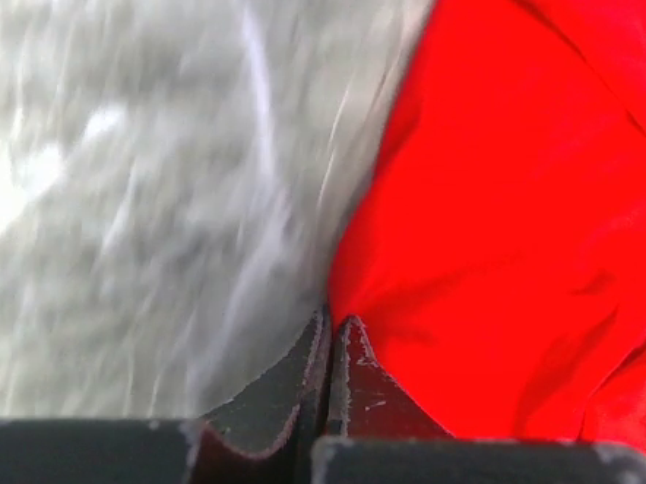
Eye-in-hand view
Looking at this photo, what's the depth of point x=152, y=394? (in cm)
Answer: Roughly 13.8 centimetres from the viewpoint.
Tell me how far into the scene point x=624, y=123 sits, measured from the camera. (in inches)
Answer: Maybe 6.9 inches.
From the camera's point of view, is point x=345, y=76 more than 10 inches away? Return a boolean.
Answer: false
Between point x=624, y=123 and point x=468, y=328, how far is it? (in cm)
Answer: Roughly 8.2 centimetres in a straight line.
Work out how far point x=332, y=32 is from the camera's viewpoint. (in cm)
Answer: Looks like 13.3 centimetres.
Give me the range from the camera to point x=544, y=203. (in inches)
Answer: 6.7 inches from the camera.
